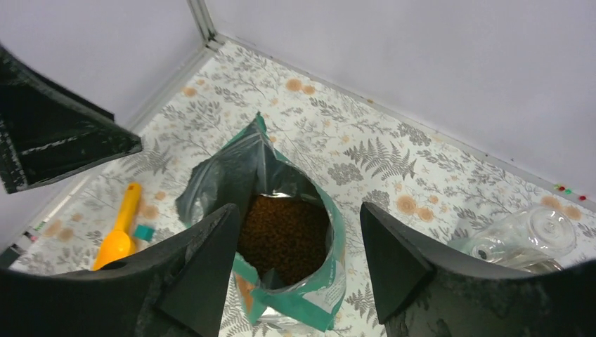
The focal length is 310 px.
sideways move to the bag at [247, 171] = left by 53 millimeters
